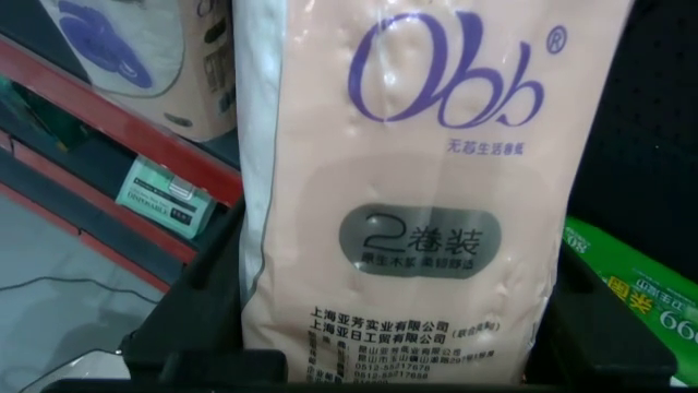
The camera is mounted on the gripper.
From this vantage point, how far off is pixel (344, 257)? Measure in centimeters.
About 7.1 cm
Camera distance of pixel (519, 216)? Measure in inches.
About 2.8 in
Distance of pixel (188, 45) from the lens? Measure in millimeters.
About 249 mm
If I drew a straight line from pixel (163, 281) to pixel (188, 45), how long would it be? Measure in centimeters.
About 91.2 cm
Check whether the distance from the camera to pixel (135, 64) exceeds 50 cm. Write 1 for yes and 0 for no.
0
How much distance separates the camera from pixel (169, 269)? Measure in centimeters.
About 100.3 cm
